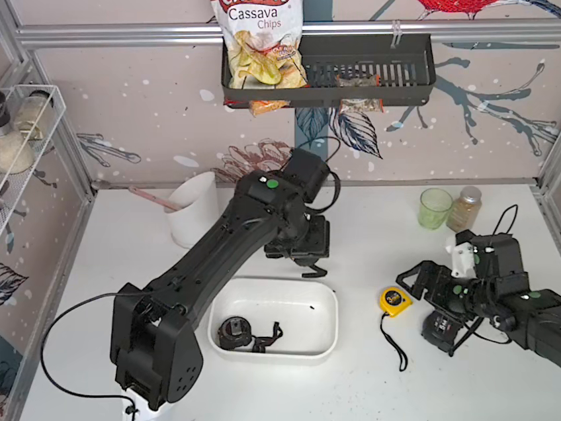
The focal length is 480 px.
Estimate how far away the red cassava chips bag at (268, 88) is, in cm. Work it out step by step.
Edge pixels: (229, 87), (306, 89)
Real size ~ 14.6 cm
Size in the image = sqrt((306 - 229)**2 + (89 - 87)**2) = 77 px
Depth = focal length * real size / size in the image = 480 * 14.6 / 77 = 91.0 cm
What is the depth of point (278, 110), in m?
0.916
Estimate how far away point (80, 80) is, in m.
1.068
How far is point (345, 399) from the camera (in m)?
0.883
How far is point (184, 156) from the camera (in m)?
1.226
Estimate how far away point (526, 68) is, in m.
1.062
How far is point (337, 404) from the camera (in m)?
0.878
